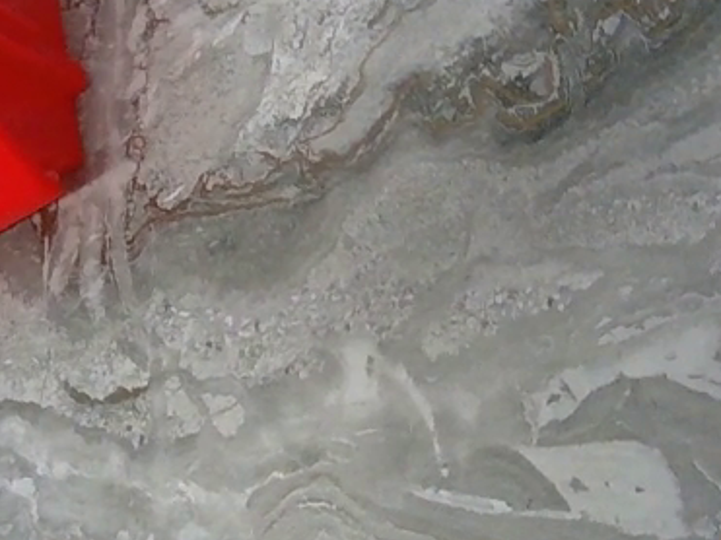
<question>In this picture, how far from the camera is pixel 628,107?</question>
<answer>18.4 cm.</answer>
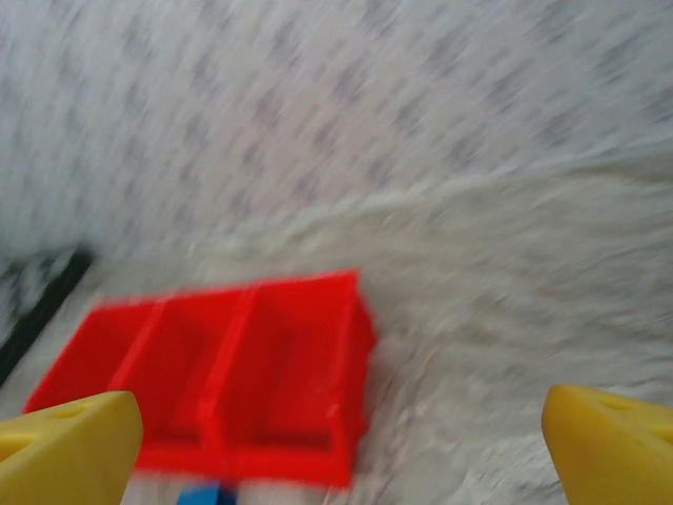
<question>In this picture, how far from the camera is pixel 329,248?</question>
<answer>56.0 cm.</answer>
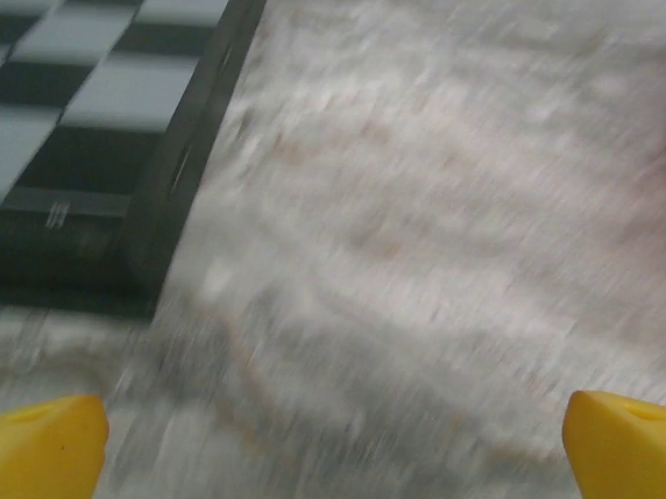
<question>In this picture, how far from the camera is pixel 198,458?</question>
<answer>13.1 cm.</answer>
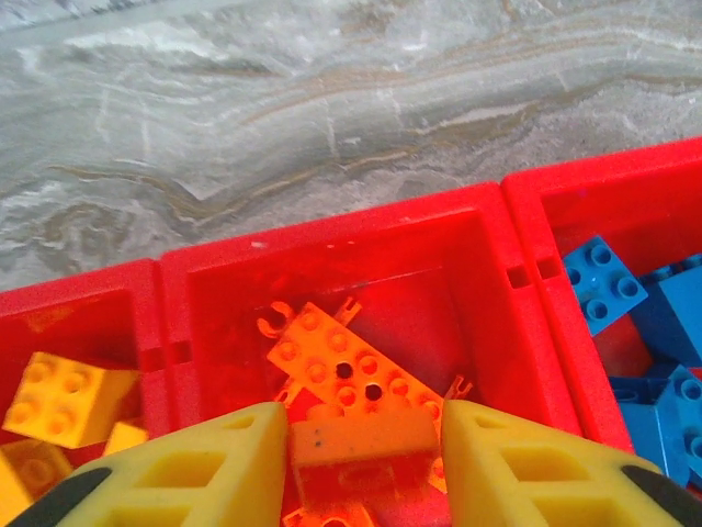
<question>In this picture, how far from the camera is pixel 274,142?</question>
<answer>24.1 cm.</answer>
